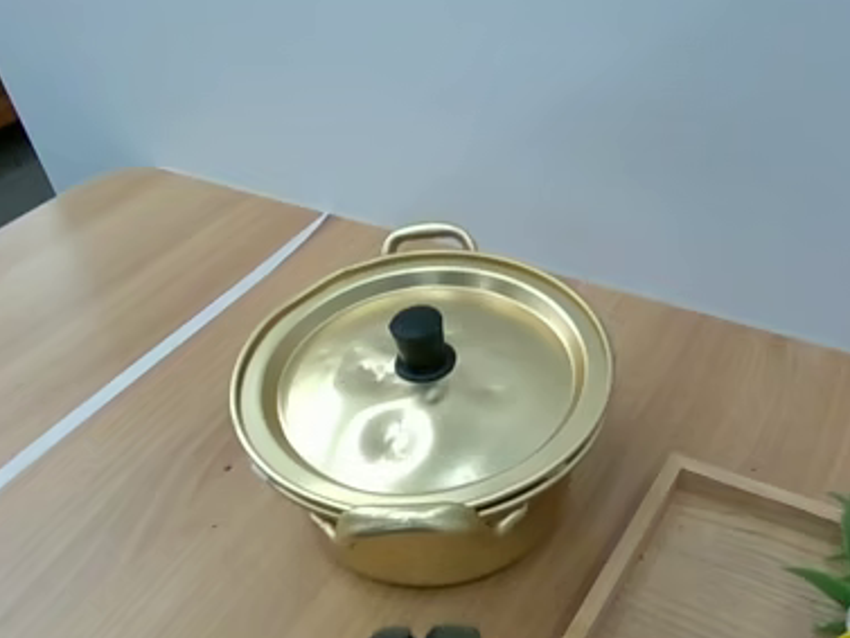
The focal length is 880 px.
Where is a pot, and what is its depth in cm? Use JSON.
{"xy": [422, 397], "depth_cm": 37.9}
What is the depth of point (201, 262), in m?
0.61
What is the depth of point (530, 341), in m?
0.41
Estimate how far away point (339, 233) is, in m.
0.63
